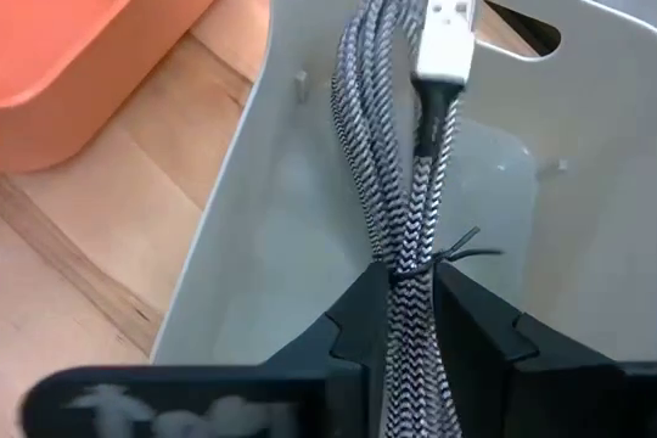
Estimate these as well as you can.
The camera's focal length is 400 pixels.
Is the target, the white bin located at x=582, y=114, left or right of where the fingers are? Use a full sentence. The white bin located at x=582, y=114 lies to the gripper's right.
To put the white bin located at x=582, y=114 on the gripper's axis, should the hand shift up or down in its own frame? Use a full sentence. In the end effector's frame, the vertical direction toward the white bin located at x=582, y=114 is up.
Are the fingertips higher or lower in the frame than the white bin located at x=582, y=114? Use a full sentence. The fingertips are lower in the frame.
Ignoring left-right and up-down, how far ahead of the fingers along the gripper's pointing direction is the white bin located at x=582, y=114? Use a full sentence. The axial distance from the jaws to the white bin located at x=582, y=114 is 67 millimetres.
